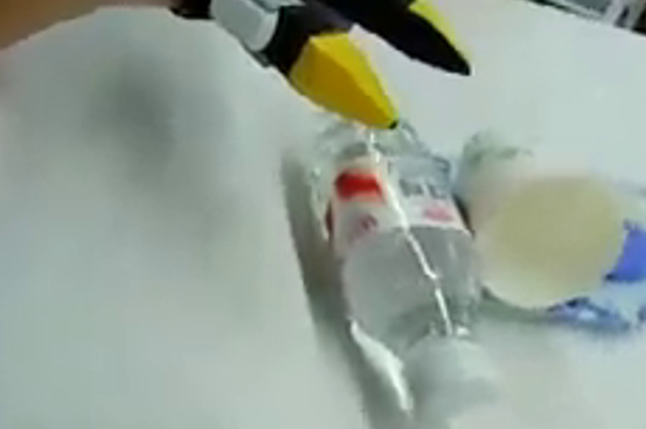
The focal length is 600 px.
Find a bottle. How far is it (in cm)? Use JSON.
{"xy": [403, 242], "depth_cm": 24.3}
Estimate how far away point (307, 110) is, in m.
0.421
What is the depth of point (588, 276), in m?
0.264
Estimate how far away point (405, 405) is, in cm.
24.1
